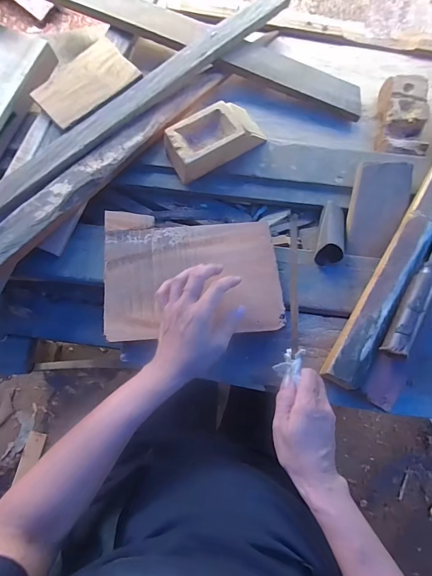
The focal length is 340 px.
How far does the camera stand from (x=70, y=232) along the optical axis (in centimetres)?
50.3

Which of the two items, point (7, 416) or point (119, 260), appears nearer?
point (119, 260)

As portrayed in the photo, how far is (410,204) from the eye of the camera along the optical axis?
50.7cm

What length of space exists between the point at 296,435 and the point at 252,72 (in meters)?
0.548

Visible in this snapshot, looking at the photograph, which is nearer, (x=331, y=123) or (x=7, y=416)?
(x=331, y=123)

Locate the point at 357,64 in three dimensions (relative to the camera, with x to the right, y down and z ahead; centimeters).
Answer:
(25.1, -39.6, 63.5)

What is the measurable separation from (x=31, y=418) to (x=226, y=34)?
3.711 ft

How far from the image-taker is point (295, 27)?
25.18 inches

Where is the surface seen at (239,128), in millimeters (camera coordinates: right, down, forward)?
(33, -228, 507)

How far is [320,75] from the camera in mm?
609

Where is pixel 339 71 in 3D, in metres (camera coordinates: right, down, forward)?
(0.219, -0.383, 0.633)

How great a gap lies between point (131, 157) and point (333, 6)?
1613 millimetres

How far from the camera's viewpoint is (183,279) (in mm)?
412

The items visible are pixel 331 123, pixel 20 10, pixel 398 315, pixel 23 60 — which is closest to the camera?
pixel 398 315

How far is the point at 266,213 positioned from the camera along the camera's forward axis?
0.561 m

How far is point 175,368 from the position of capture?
1.251 ft

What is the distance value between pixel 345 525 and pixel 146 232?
416 millimetres

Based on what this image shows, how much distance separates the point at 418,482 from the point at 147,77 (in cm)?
128.9

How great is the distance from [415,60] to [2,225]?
0.748m

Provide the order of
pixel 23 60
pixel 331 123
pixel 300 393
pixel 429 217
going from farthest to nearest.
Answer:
pixel 331 123
pixel 23 60
pixel 429 217
pixel 300 393

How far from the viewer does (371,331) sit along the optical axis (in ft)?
1.427

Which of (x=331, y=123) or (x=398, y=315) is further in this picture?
(x=331, y=123)

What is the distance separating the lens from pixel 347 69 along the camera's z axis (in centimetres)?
63.4
